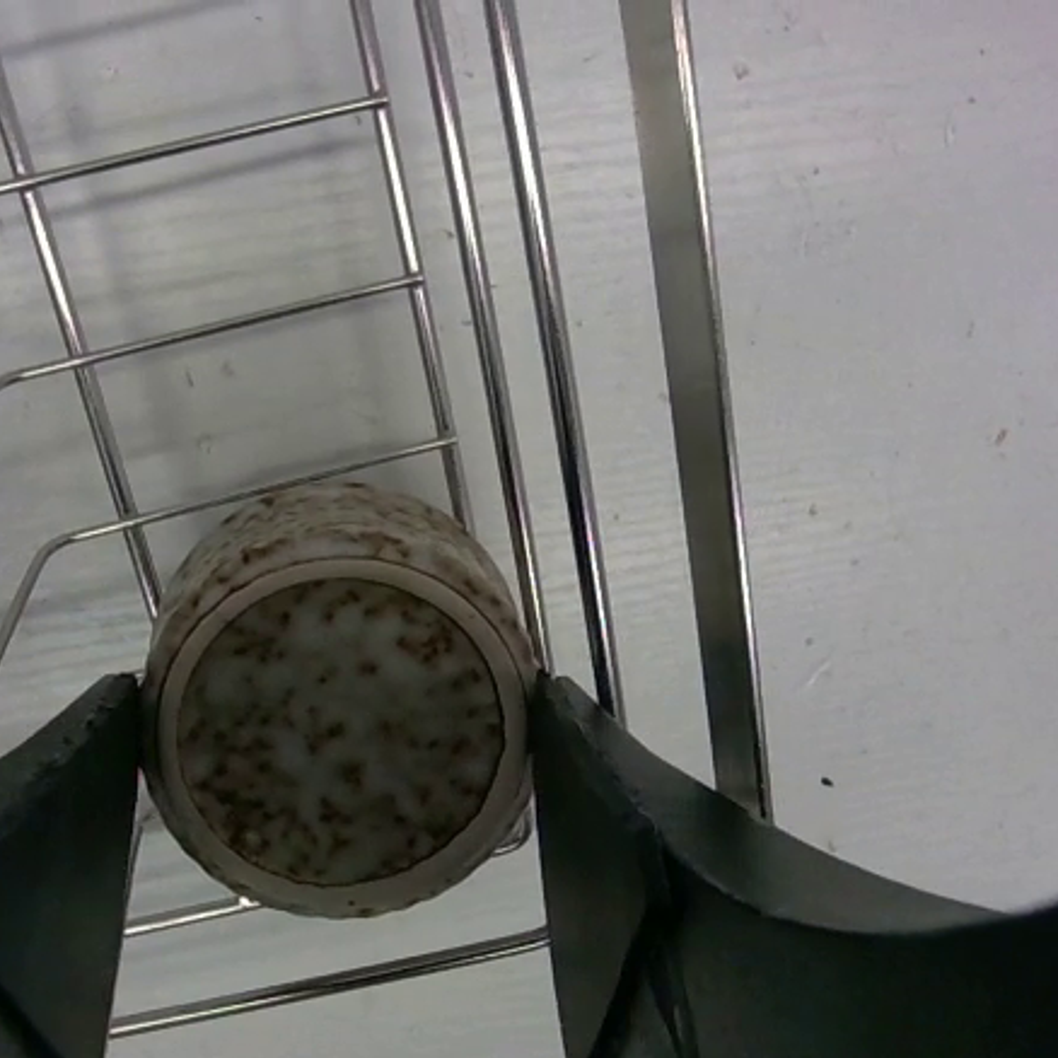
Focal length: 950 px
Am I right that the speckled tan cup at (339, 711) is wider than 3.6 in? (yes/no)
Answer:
no
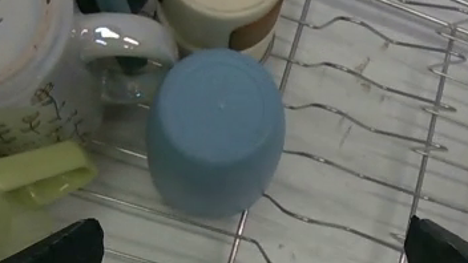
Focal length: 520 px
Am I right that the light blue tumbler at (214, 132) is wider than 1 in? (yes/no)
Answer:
yes
